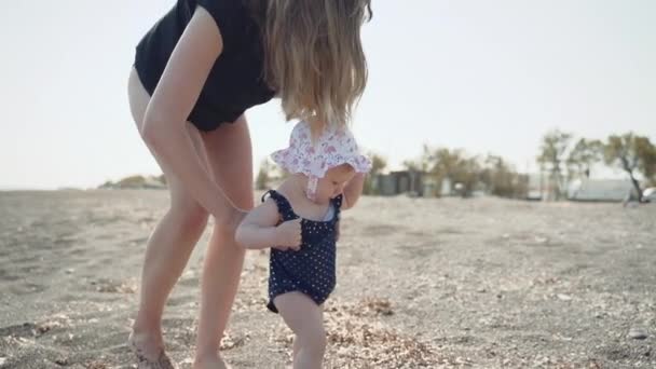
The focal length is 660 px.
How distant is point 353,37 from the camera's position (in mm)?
2238

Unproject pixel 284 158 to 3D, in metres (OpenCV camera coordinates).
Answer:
(-0.15, -0.09, 2.29)

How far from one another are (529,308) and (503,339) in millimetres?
910

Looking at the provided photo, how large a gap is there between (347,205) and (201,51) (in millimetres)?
769

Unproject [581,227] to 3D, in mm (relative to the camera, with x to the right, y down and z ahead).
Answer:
(3943, 664, 10305)

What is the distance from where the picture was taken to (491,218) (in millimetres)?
12547

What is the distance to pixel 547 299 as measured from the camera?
474 cm

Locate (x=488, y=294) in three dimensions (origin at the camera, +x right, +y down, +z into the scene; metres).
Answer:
(1.22, 0.83, 5.02)

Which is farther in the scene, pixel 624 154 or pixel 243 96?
pixel 624 154

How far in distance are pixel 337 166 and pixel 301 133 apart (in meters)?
0.17

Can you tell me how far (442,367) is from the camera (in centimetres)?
310

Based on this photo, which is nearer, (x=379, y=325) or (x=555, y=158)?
(x=379, y=325)

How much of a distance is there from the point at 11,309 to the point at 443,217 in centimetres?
959

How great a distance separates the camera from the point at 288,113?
7.38ft

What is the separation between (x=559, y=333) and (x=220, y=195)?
95.6 inches

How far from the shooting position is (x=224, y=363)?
284 cm

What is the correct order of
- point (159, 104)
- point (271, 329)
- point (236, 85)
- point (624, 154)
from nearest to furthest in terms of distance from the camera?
point (159, 104)
point (236, 85)
point (271, 329)
point (624, 154)

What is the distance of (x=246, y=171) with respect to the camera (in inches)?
115

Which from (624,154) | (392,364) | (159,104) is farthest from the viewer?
(624,154)

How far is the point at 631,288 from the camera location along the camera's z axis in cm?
495

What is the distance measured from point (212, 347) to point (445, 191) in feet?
125

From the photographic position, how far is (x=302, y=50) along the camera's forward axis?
215cm
